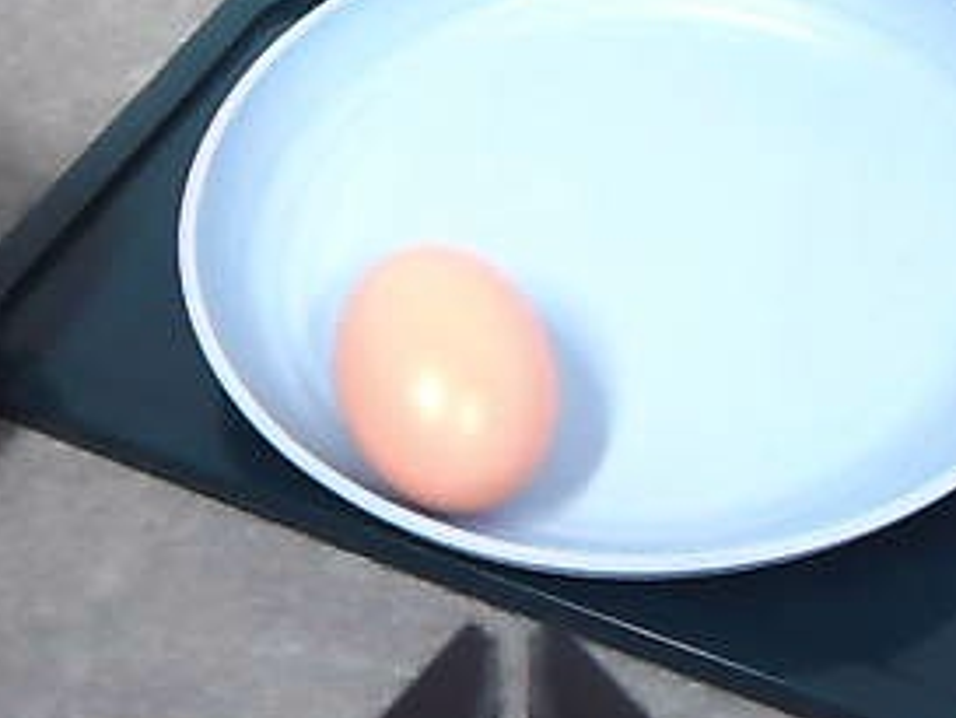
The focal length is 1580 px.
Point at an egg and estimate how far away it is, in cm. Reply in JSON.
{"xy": [449, 383], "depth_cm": 29.2}
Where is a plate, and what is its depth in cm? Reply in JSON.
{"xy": [793, 190], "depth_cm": 36.5}
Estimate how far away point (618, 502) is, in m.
0.313
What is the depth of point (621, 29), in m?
0.399
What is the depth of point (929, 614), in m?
0.293
